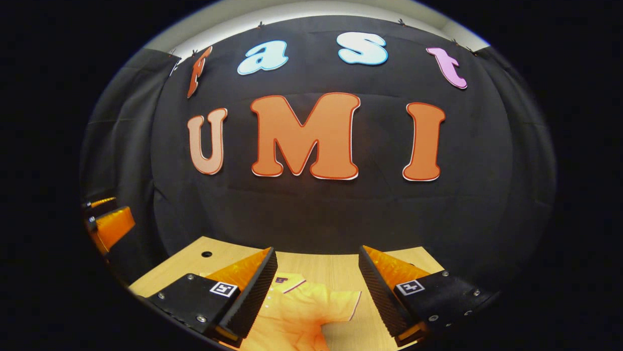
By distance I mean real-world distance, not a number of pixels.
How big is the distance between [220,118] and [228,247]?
60.1 centimetres

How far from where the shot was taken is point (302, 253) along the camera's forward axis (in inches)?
23.00

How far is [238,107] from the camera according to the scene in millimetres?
478

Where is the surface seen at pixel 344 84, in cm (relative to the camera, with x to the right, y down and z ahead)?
(9.9, -31.3, 41.2)

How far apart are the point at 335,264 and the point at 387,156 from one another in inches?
17.63

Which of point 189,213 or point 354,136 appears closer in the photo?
point 354,136

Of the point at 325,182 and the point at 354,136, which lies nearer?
the point at 354,136

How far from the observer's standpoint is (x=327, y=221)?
533mm

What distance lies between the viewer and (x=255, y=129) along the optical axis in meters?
0.487

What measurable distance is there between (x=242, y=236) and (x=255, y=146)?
0.433 meters

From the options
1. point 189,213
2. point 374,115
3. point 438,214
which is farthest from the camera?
point 189,213

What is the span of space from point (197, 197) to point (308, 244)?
558 mm

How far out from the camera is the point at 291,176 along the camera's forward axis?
0.507 metres

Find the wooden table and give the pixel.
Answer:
(338, 268)

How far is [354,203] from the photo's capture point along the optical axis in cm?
50.2

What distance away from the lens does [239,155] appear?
51.8cm

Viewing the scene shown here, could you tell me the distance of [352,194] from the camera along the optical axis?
0.495 m

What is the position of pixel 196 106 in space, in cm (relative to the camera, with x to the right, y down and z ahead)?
(-49.6, -34.2, 50.6)
